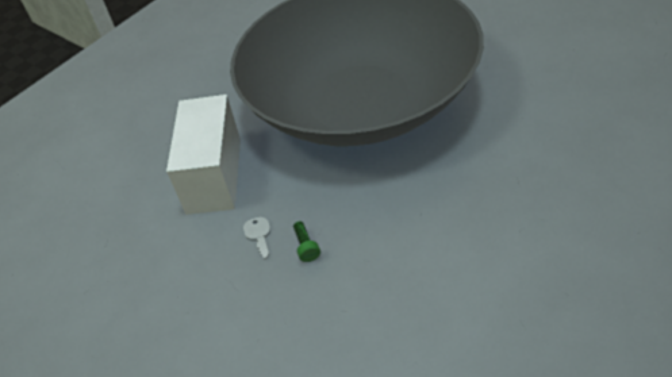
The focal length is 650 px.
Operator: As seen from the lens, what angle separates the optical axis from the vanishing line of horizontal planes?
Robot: 47°
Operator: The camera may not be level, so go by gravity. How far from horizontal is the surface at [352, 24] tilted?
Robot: 47°
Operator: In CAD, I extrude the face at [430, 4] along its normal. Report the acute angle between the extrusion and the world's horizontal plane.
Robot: 28°
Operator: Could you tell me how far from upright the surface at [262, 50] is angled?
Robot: 34°
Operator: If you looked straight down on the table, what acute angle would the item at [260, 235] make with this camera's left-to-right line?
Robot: 74°
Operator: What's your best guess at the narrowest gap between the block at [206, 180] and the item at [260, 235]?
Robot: 0.7 in
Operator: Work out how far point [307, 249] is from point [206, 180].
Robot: 3.5 in
